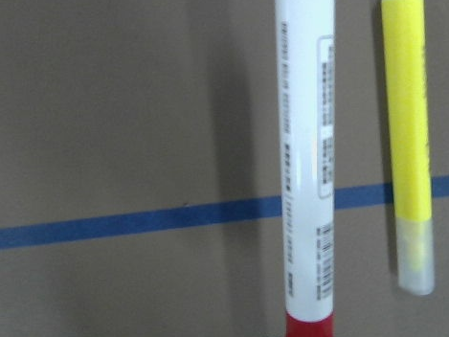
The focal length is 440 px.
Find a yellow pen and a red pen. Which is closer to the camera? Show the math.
Yellow pen: at (410, 125), depth: about 18.0 cm
Red pen: at (303, 134), depth: about 11.2 cm
Compare the depths: 11.2 < 18.0
Closer to the camera: red pen
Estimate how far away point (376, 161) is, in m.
0.196
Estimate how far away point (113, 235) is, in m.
0.200
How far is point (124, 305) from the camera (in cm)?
20.8
